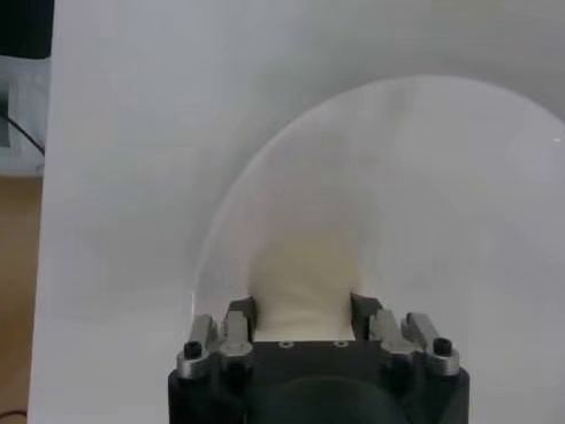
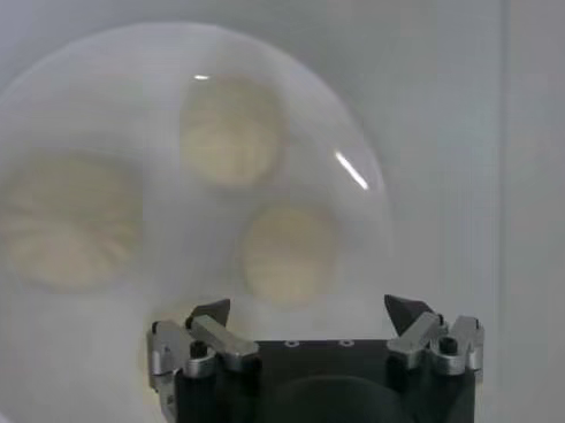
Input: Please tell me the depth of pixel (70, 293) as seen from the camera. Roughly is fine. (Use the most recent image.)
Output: 10 inches
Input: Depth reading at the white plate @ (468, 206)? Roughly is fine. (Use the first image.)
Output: 10 inches
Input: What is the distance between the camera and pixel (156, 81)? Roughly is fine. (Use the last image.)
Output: 11 inches
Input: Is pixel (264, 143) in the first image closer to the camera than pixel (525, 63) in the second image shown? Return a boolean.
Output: true
